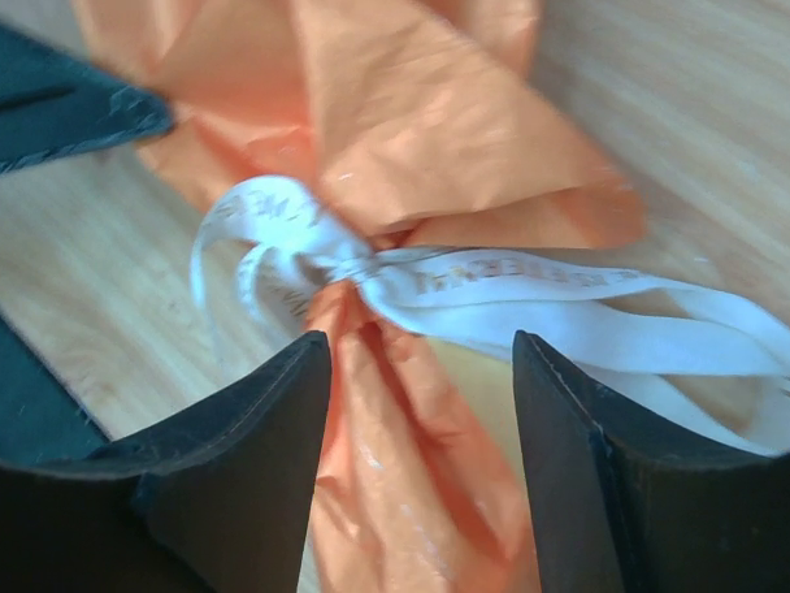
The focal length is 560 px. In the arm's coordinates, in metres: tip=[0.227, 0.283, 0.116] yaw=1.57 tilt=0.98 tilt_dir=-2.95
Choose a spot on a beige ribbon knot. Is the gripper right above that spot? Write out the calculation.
Beige ribbon knot: at (333, 262)
Spot straight below the gripper: (442, 339)
Error right in the picture: about -0.037 m
Error up in the picture: about 0.028 m
Picture right, in the arm's axes = (cos(yaw), sin(yaw)) = (cos(1.57), sin(1.57)) = (0.001, 1.000)
Picture up, in the arm's axes = (-sin(yaw), cos(yaw)) = (-1.000, 0.001)
Move = error right * picture right + error up * picture up = -0.037 * (0.001, 1.000) + 0.028 * (-1.000, 0.001) = (-0.028, -0.037) m
Target = tip + move = (0.227, 0.283) + (-0.028, -0.037) = (0.199, 0.246) m
Distance to move = sqrt((-0.028)^2 + (-0.037)^2) = 0.046 m
Lined up (within 0.02 m)? 0.046 >= 0.02, so no
